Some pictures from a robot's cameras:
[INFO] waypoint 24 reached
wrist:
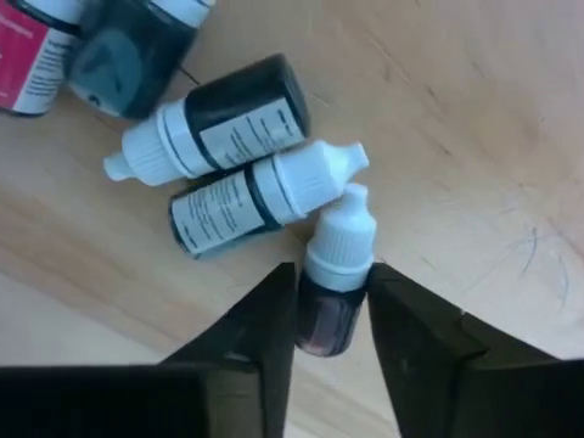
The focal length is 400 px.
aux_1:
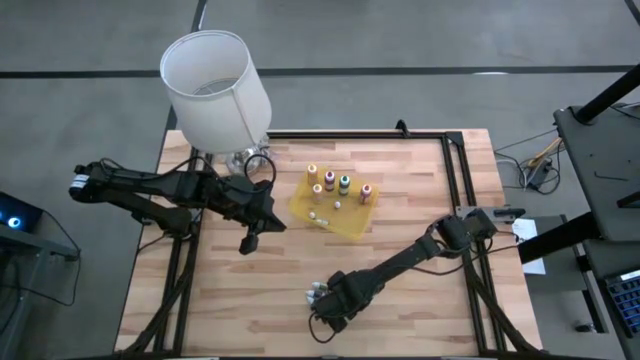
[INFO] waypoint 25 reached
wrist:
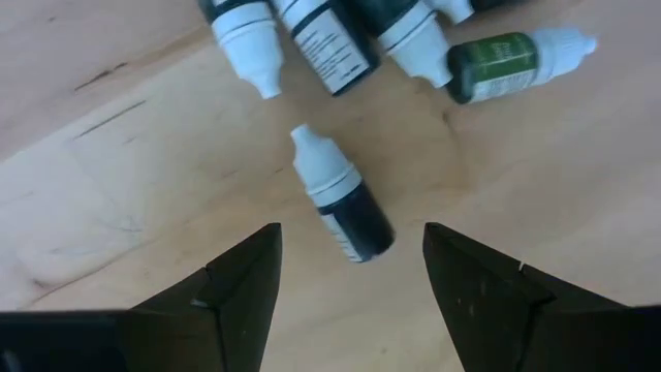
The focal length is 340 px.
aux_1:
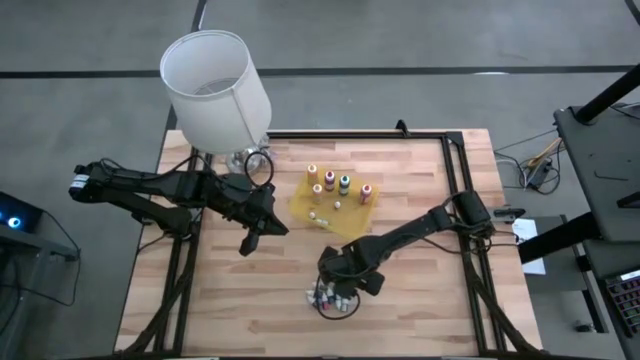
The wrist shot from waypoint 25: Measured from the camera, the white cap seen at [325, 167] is 104 mm away.
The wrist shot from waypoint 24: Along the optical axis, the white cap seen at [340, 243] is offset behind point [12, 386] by 60 mm.
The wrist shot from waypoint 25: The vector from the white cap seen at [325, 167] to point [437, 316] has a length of 82 mm.
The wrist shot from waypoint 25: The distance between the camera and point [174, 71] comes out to 107 mm.
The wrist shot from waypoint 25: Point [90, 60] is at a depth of 103 mm.
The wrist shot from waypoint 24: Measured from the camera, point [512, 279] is 118 mm away.
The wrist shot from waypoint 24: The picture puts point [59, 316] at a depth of 130 mm.
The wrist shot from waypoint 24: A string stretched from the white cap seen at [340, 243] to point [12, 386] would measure 71 mm.
